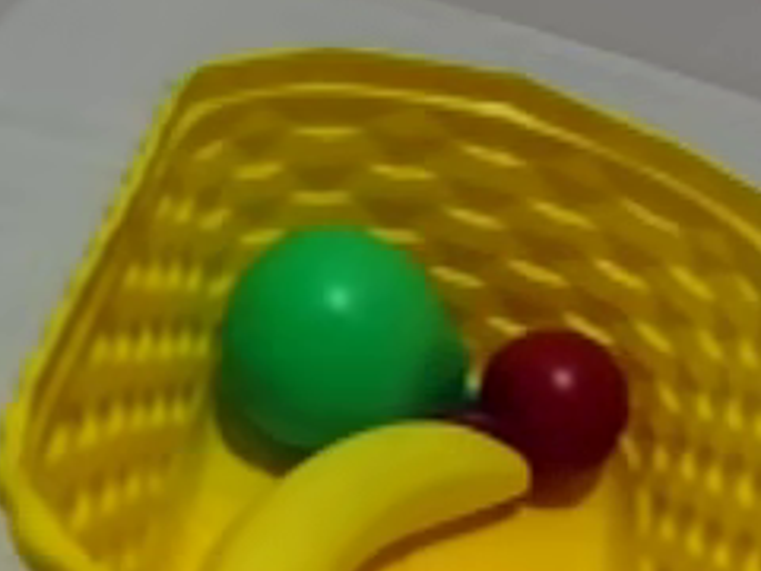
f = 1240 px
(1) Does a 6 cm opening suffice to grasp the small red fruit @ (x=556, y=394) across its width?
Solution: yes
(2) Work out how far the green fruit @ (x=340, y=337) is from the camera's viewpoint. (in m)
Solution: 0.342 m
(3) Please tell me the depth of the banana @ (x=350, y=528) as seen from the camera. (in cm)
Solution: 32.2 cm
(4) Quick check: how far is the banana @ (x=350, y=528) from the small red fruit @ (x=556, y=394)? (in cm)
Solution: 8.2 cm
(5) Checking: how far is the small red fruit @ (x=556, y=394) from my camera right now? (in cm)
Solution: 36.1 cm
